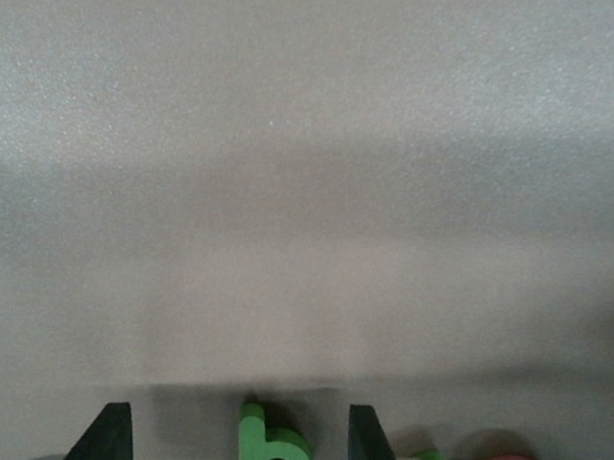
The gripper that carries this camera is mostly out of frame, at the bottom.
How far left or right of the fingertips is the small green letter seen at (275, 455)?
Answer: right 1.2 cm
